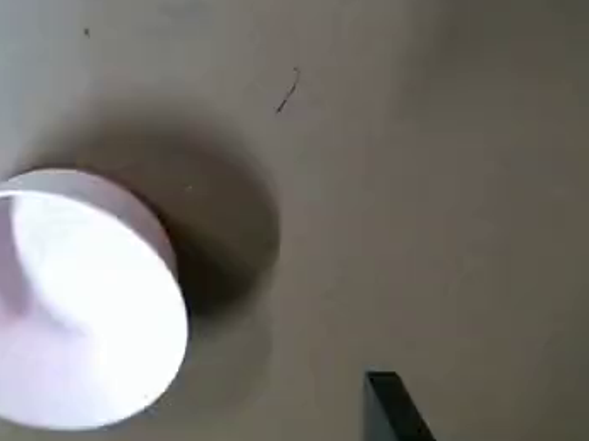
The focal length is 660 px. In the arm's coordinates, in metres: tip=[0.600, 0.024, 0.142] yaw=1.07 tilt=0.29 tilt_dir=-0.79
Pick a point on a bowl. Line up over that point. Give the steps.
Bowl: pixel (48, 302)
Spot straight below the gripper: (222, 153)
Error right in the picture ~ -0.086 m
Error up in the picture ~ -0.082 m
Picture right, in the arm's axes = (cos(yaw), sin(yaw)) = (cos(1.07), sin(1.07)) = (0.480, 0.877)
Picture up, in the arm's axes = (-sin(yaw), cos(yaw)) = (-0.877, 0.480)
Move = error right * picture right + error up * picture up = -0.086 * (0.480, 0.877) + (-0.082) * (-0.877, 0.480) = (0.031, -0.115) m
Target = tip + move = (0.600, 0.024) + (0.031, -0.115) = (0.631, -0.091) m
Distance to move = sqrt(0.031**2 + (-0.115)**2) = 0.119 m
Lined up already (within 0.02 m)? 0.119 >= 0.02, so no
